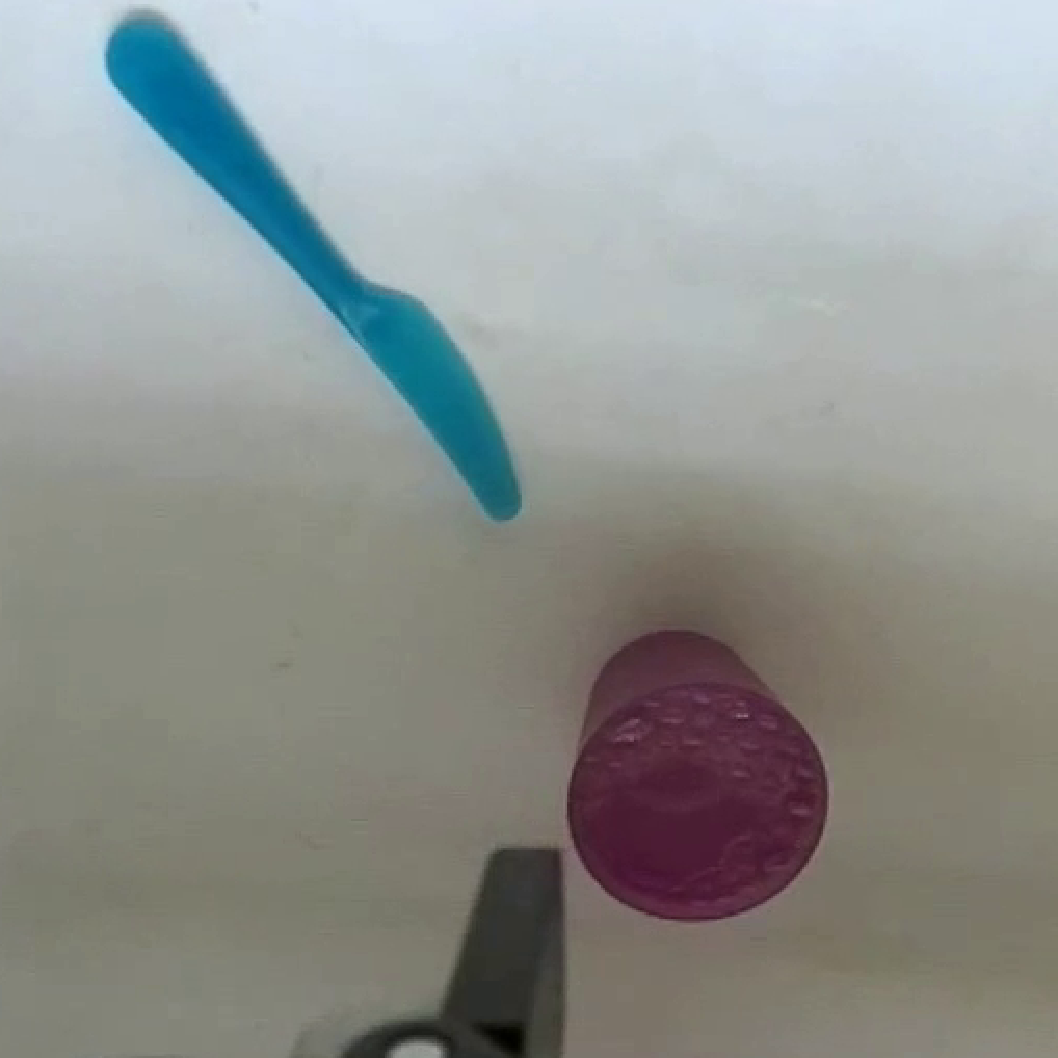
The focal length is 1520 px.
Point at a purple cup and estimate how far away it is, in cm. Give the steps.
Pixel: (699, 770)
Endpoints: (579, 752), (826, 809)
Span in the image = sqrt((826 - 579)^2 + (809 - 752)^2) = 253 px
Real span: about 7.5 cm
Depth = focal length * real span / span in the image = 1520 * 7.5 / 253 = 45.1 cm
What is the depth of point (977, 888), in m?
0.56
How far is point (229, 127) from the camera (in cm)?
43.3
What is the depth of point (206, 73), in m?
0.43
